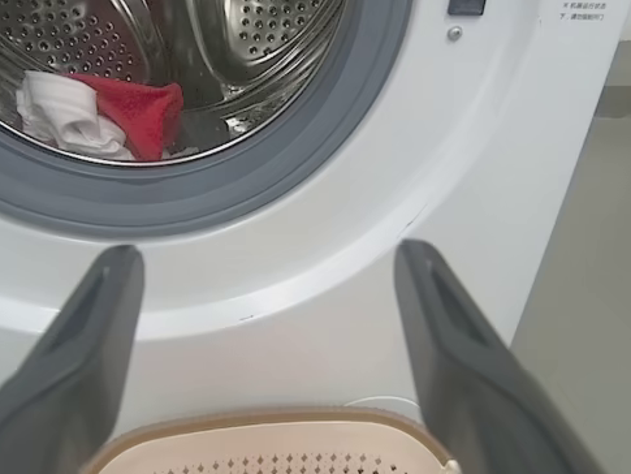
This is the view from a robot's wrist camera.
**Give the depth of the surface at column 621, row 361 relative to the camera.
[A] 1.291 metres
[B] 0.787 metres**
B

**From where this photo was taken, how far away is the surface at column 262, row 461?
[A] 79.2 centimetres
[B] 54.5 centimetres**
B

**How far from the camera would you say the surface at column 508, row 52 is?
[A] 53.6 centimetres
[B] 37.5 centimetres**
B

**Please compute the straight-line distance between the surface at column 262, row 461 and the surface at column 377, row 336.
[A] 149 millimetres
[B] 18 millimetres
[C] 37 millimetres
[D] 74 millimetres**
A

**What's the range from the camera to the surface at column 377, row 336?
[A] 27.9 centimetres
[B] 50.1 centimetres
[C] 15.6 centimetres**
B

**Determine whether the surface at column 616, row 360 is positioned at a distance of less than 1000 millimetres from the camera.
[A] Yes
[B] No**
A

